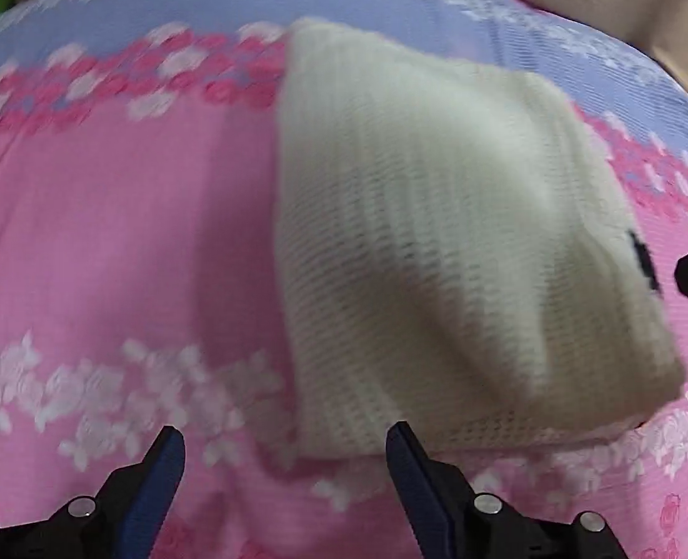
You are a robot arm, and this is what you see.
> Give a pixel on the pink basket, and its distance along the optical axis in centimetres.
I'd need a view that shows the pink basket, and this one doesn't.
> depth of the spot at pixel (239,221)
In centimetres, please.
Approx. 21.7 cm.
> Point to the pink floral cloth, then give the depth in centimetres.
(47,248), 19.1 cm
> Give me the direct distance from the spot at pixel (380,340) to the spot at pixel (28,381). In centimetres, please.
Approx. 19.7 cm.
